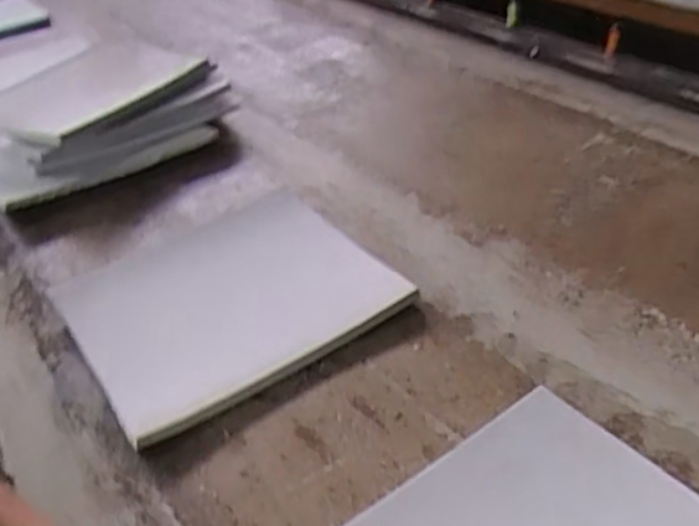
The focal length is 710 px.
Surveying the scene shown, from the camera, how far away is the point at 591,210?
77.0 centimetres

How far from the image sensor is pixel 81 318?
0.678 meters

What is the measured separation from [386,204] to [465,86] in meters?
0.309

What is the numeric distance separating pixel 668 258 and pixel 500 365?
0.208 metres

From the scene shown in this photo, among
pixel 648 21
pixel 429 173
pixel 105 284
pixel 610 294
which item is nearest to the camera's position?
pixel 610 294

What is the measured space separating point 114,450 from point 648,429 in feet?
1.309

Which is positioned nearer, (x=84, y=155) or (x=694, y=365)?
(x=694, y=365)

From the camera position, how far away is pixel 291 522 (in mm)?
486

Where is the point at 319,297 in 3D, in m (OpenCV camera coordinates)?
(-0.027, 0.031, 0.645)

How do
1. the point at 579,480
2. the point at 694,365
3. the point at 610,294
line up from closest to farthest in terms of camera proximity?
the point at 579,480, the point at 694,365, the point at 610,294

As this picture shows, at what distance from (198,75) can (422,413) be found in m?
0.656

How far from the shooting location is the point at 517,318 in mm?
627

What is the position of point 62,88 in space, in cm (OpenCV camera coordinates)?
(-69.2, -42.0, 172.2)

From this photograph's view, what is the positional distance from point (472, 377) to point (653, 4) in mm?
966

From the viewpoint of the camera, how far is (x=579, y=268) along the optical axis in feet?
2.195

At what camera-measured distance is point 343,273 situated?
67.5 cm

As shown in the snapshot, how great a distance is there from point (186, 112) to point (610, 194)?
1.812 feet

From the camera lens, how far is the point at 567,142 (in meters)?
0.877

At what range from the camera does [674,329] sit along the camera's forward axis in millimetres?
593

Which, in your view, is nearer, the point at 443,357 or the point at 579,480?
the point at 579,480

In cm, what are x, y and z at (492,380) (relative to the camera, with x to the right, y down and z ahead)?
(11.5, 9.4, 57.2)

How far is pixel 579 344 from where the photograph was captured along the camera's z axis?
0.595m

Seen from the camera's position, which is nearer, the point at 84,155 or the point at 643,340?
the point at 643,340
